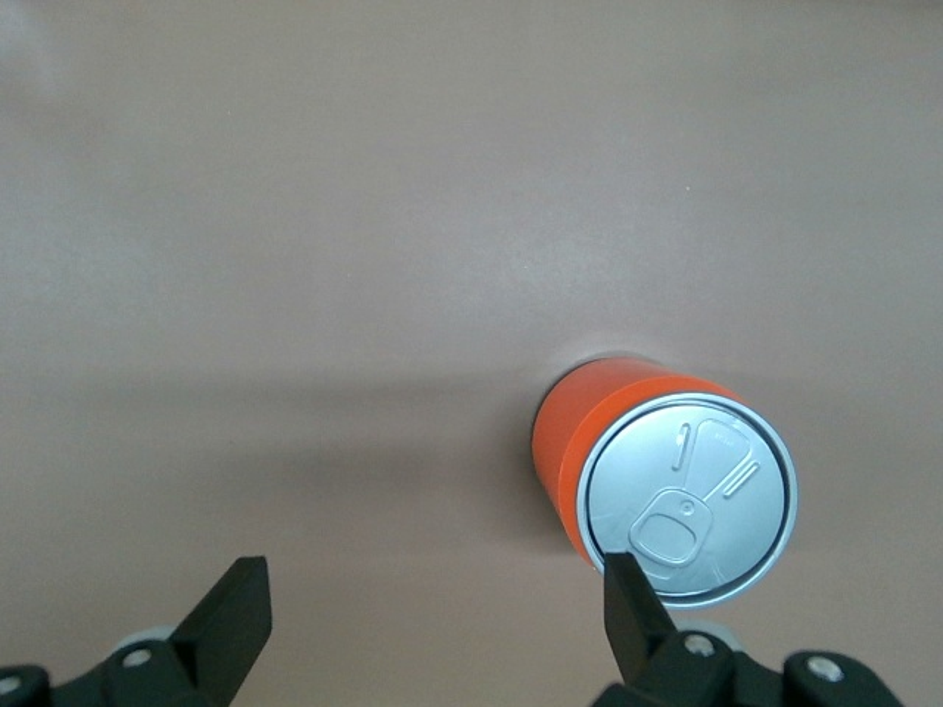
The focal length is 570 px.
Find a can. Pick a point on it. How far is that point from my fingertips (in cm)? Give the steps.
Where the fingertips would meet: at (437, 563), depth ≈ 16.4 cm
Can: at (659, 470), depth ≈ 41.8 cm
Ahead = object depth − fingertip depth = 41.8 − 16.4 = 25.4 cm
Right of the fingertips ≈ 14.6 cm
Down from the fingertips ≈ 2.5 cm
Distance = √(ahead² + right² + down²) = √(25.4² + 14.6² + 2.5²) = 29.4 cm
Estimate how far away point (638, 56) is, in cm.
58.6
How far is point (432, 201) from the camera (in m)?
0.596
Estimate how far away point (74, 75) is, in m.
0.578
